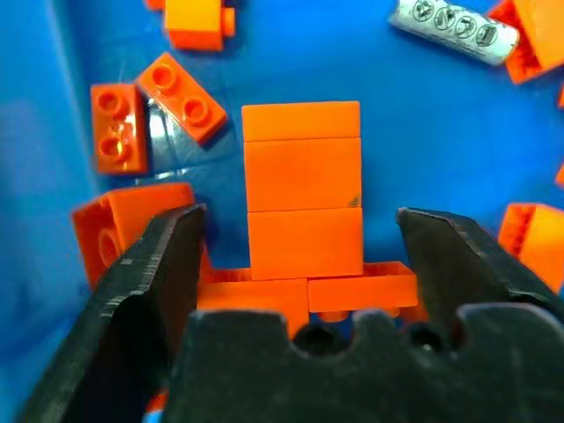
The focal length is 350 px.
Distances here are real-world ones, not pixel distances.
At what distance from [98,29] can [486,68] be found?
15.2cm

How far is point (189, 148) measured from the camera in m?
0.13

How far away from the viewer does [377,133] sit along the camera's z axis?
0.446ft

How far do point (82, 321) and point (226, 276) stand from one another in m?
0.06

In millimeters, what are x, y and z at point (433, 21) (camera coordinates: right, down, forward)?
(57, -69, 125)

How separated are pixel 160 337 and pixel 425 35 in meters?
0.14

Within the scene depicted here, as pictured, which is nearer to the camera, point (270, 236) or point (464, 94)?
point (270, 236)

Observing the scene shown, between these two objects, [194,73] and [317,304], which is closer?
[317,304]

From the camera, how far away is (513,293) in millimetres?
61

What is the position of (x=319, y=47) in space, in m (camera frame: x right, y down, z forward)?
(0.016, -0.064, 0.136)

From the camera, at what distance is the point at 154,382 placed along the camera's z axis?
0.07 m

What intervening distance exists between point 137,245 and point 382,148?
100 mm

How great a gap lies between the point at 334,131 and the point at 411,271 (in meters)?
0.05

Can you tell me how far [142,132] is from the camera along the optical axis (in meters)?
0.13

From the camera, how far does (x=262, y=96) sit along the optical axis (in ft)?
0.44

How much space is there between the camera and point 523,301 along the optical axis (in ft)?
0.20

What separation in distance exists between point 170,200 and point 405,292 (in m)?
0.08

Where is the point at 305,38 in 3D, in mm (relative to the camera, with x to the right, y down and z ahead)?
(11, -68, 135)

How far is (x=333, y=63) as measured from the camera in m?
0.14

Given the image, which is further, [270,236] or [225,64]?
[225,64]

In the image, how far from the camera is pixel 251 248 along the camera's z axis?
0.333ft
